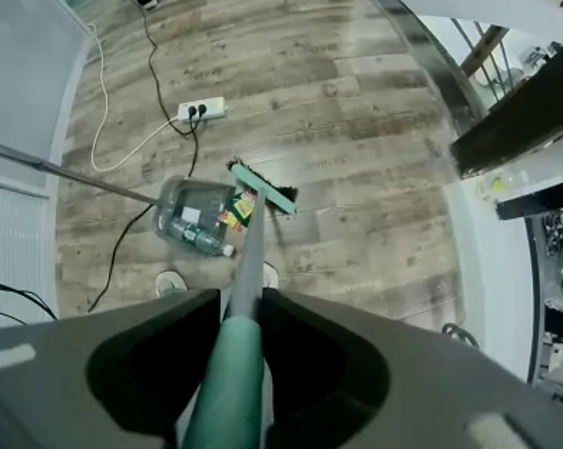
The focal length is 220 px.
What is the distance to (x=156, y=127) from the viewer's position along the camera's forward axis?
0.816m

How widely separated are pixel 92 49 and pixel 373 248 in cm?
217.4

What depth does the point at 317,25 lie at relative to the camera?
2.740ft

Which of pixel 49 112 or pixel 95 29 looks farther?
pixel 95 29

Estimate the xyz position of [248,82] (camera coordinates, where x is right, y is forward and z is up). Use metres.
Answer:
(-0.129, 0.816, 0.623)

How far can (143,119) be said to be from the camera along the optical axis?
82.3 cm

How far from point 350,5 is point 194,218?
4.624ft

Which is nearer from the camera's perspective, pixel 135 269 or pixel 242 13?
pixel 135 269

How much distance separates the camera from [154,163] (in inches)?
31.55

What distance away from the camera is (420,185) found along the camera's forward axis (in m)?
0.757

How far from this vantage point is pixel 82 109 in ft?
2.797

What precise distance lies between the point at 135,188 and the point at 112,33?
53.78 inches

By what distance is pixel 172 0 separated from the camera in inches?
35.58

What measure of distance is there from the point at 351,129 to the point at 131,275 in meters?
1.065

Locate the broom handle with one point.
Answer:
(245,258)

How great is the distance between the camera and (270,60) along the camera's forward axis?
823mm

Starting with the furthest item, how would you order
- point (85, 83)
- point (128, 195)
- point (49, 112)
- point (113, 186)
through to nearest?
point (85, 83), point (49, 112), point (128, 195), point (113, 186)

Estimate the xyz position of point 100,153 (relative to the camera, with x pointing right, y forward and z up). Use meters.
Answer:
(-0.901, 0.819, 0.333)
